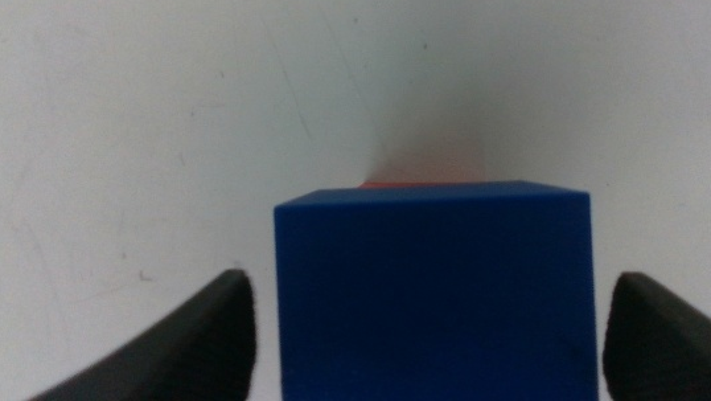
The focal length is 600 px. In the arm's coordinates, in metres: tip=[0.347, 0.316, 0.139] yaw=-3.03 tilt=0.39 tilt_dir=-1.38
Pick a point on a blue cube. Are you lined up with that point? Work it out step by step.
Blue cube: pixel (434, 289)
Spot straight below the gripper: (426, 312)
Error right in the image ≈ 0.002 m
Error up in the image ≈ 0.005 m
Image right, in the arm's axes = (cos(yaw), sin(yaw)) = (cos(-3.03), sin(-3.03)) = (-0.994, -0.111)
Image up, in the arm's axes = (-sin(yaw), cos(yaw)) = (0.111, -0.994)
Move = error right × image right + error up × image up = 0.002 × (-0.994, -0.111) + 0.005 × (0.111, -0.994) = (-0.001, -0.005) m
Goal = tip + move = (0.347, 0.316) + (-0.001, -0.005) = (0.346, 0.311) m
Distance to move = √((-0.001)² + (-0.005)²) = 0.005 m
Lined up (within 0.02 m)? 0.005 < 0.02, so yes
